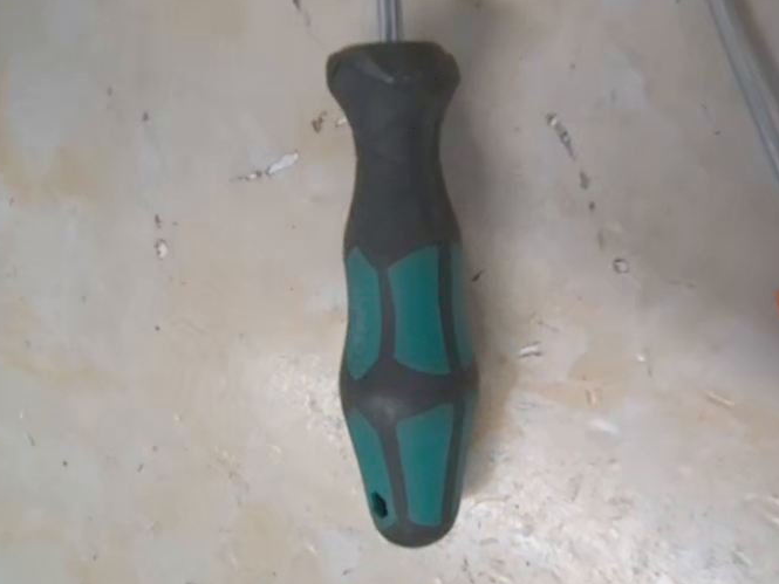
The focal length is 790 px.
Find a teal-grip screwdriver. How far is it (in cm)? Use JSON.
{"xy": [405, 362], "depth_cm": 15.7}
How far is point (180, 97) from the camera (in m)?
0.197
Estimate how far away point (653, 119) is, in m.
0.160
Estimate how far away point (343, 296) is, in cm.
19.2
